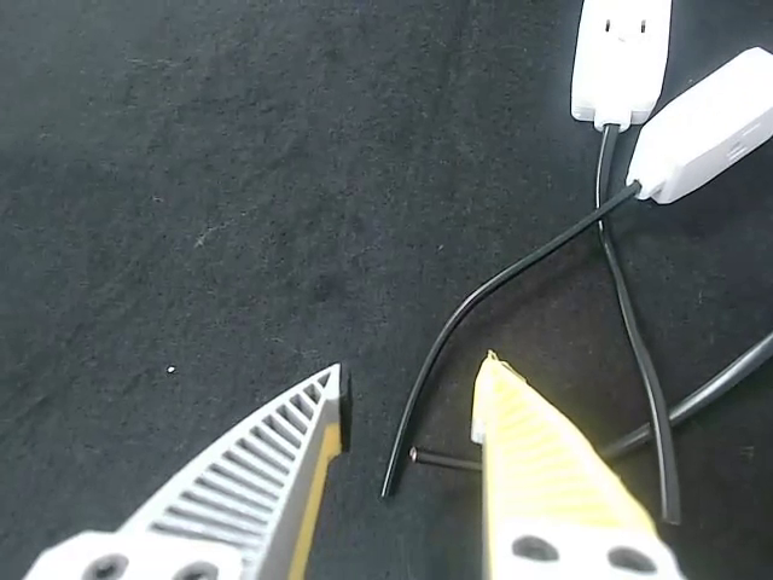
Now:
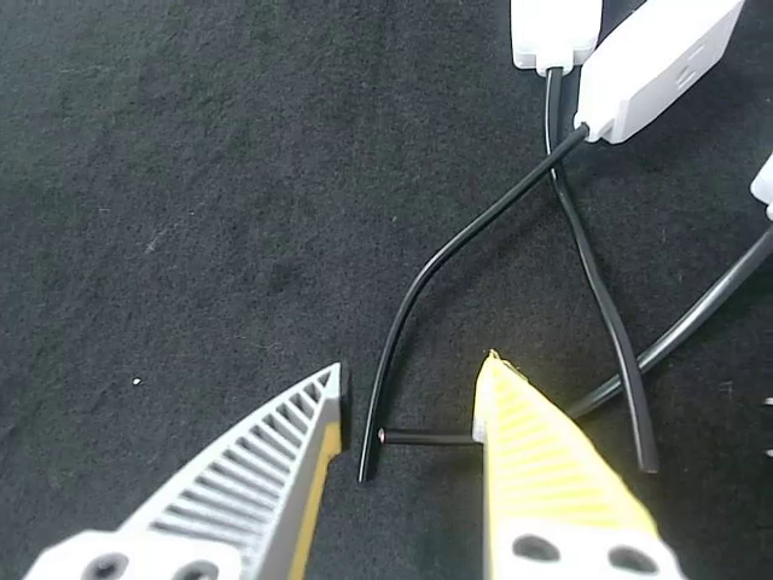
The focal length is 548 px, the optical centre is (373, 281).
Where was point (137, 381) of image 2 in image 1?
[171, 369]
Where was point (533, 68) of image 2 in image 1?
[590, 121]
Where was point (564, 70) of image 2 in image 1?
[621, 128]
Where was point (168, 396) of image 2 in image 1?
[201, 388]
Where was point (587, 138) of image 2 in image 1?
[637, 195]
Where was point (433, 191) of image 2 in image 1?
[481, 225]
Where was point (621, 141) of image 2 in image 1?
[668, 203]
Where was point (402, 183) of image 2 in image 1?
[452, 213]
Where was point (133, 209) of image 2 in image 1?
[186, 203]
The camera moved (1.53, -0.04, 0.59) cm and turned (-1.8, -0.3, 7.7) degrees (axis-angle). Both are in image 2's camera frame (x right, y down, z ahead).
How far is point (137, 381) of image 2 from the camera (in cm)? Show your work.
In image 1: (171, 369)
Lens distortion: small
Without the rotation = (171, 369) rotated by (1.8, 0.3, -7.7) degrees = (188, 377)
Parallax in x = 188 − 137 = 51 px
Pixels from centre = 188 − 373 = -185 px
Depth = (focal length × move right − pixels from centre × move ahead) ÷ parallax = (548 × 1.53 − (-185) × 0.59) ÷ 51 = (838.44 − (-109.15)) ÷ 51 = 947.59 ÷ 51 = 18.6 cm
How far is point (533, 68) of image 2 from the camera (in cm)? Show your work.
In image 1: (590, 121)
Lens distortion: small
Without the rotation = (590, 121) rotated by (1.8, 0.3, -7.7) degrees = (571, 74)
Parallax in x = 571 − 533 = 38 px
Pixels from centre = 571 − 373 = 198 px
Depth = (focal length × move right − pixels from centre × move ahead) ÷ parallax = (548 × 1.53 − 198 × 0.59) ÷ 38 = (838.44 − 116.82) ÷ 38 = 721.62 ÷ 38 = 19.0 cm
